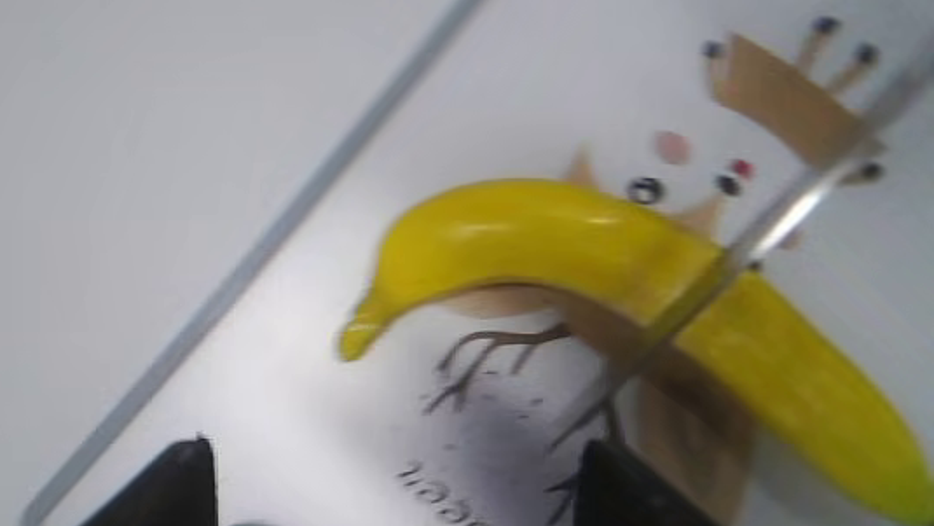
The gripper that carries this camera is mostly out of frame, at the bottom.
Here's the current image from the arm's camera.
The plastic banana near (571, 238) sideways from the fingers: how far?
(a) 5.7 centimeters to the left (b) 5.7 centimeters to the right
(b)
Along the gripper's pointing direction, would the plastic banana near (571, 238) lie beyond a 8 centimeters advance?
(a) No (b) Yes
(b)
